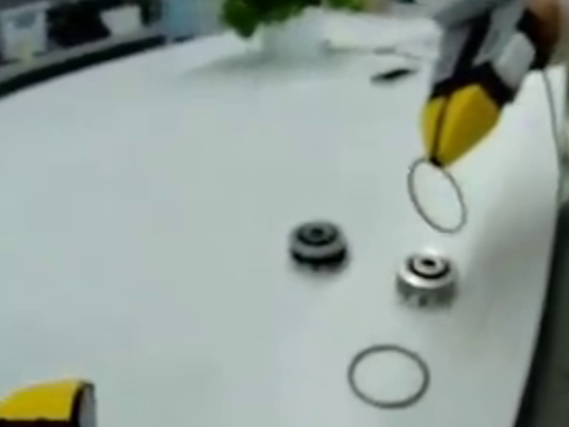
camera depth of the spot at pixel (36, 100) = 33.8 inches
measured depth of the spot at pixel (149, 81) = 35.2 inches
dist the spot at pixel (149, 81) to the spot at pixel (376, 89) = 19.4 inches
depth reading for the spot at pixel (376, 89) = 28.2 inches
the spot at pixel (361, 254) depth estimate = 12.6 inches
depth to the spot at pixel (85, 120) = 26.7 inches
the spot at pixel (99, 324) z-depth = 10.6 inches
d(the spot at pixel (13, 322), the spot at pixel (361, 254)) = 10.4 inches
